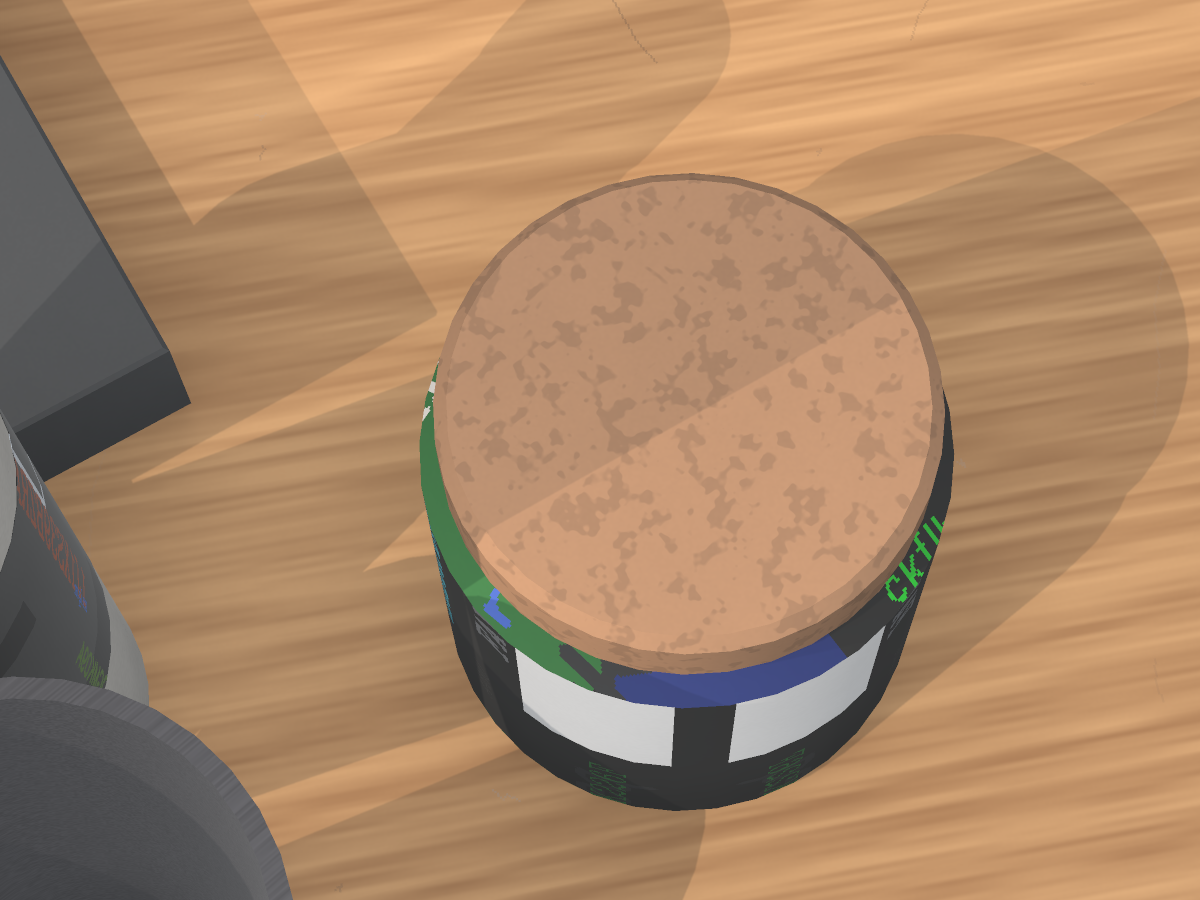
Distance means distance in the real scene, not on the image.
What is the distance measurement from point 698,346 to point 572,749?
0.080m

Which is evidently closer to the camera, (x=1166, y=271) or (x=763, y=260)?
(x=763, y=260)

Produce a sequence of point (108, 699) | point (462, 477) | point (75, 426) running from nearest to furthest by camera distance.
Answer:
point (108, 699) → point (462, 477) → point (75, 426)

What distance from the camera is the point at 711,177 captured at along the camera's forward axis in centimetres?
43.0

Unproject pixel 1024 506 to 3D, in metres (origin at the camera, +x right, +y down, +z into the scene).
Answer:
(0.075, 0.010, 0.512)

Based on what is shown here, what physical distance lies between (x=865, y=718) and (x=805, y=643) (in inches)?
3.06

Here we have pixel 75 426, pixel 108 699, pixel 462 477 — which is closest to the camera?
pixel 108 699

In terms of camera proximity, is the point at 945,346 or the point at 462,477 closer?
the point at 462,477

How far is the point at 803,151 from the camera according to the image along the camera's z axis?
535 millimetres

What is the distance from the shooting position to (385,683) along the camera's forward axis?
503mm

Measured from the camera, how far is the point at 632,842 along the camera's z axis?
0.493 m

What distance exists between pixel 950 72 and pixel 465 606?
16.3 centimetres

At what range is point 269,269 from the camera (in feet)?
1.734

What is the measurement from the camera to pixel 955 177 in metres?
0.533

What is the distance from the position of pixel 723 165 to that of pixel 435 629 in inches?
4.01

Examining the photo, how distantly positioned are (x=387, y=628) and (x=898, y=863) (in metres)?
0.096

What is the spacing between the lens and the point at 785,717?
1.444ft

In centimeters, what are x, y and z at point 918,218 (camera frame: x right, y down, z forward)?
(5.8, -4.2, 53.0)

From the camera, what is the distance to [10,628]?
0.403 metres

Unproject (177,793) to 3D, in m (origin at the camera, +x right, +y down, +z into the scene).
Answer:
(-0.059, 0.048, 0.405)

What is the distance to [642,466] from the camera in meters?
0.414

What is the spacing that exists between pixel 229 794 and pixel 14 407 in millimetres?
130

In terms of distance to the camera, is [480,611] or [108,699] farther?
[480,611]
